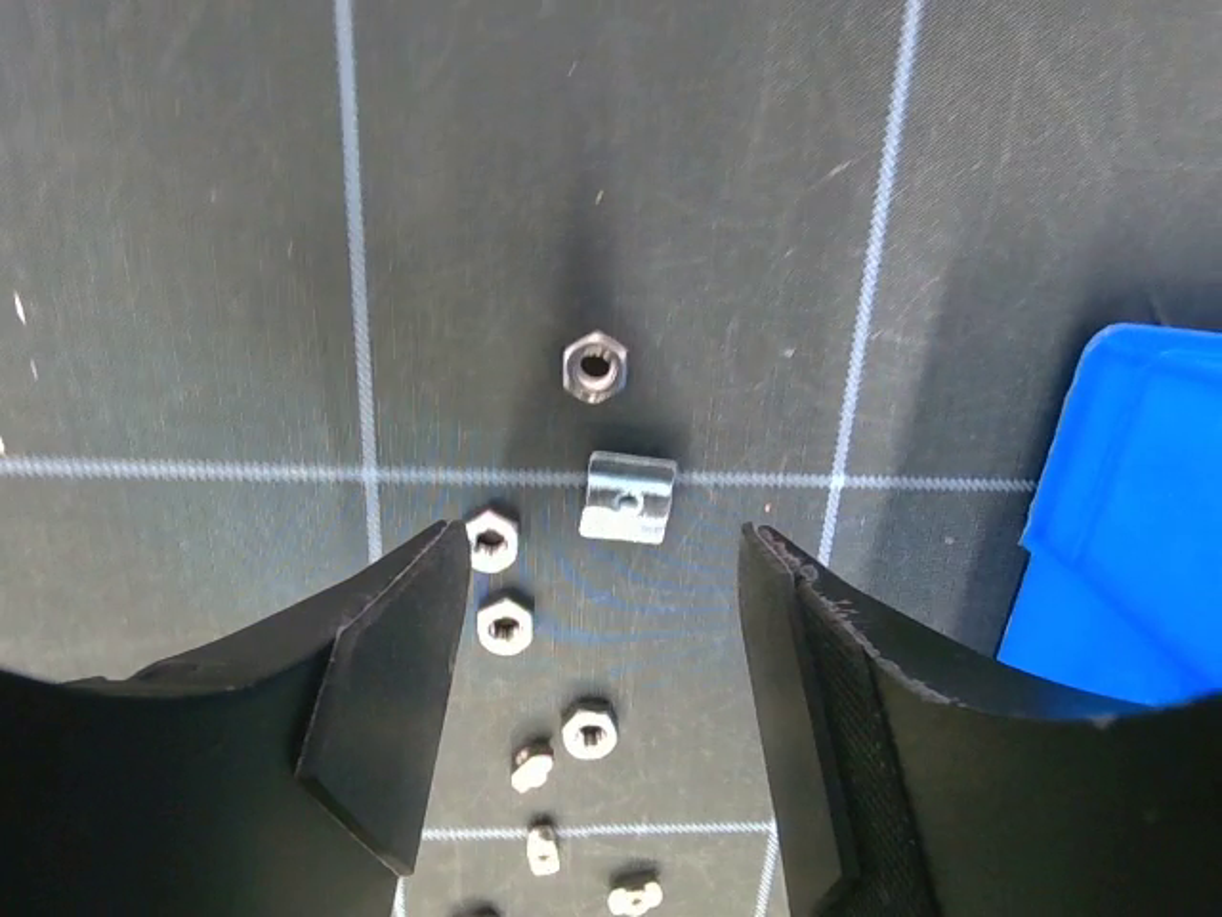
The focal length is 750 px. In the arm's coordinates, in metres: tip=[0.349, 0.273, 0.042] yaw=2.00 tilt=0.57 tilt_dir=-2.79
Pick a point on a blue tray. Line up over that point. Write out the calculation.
Blue tray: at (1117, 610)
Where the gripper would land: (597, 510)
Error right in the picture ~ 0.107 m
Error up in the picture ~ -0.013 m
Picture right, in the arm's axes = (cos(yaw), sin(yaw)) = (cos(2.00), sin(2.00)) = (-0.416, 0.909)
Picture up, in the arm's axes = (-sin(yaw), cos(yaw)) = (-0.909, -0.416)
Move = error right * picture right + error up * picture up = 0.107 * (-0.416, 0.909) + (-0.013) * (-0.909, -0.416) = (-0.033, 0.103) m
Goal = tip + move = (0.349, 0.273) + (-0.033, 0.103) = (0.316, 0.376) m
Distance to move = sqrt((-0.033)**2 + 0.103**2) = 0.108 m
Lined up before the move (within 0.02 m)? 0.108 >= 0.02, so no
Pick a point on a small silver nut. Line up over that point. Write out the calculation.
Small silver nut: at (596, 358)
Where the gripper would land: (597, 510)
Error right in the picture ~ 0.000 m
Error up in the picture ~ 0.034 m
Picture right, in the arm's axes = (cos(yaw), sin(yaw)) = (cos(2.00), sin(2.00)) = (-0.416, 0.909)
Picture up, in the arm's axes = (-sin(yaw), cos(yaw)) = (-0.909, -0.416)
Move = error right * picture right + error up * picture up = 0.000 * (-0.416, 0.909) + 0.034 * (-0.909, -0.416) = (-0.031, -0.014) m
Goal = tip + move = (0.349, 0.273) + (-0.031, -0.014) = (0.318, 0.259) m
Distance to move = sqrt((-0.031)**2 + (-0.014)**2) = 0.034 m
Lined up before the move (within 0.02 m)? 0.034 >= 0.02, so no
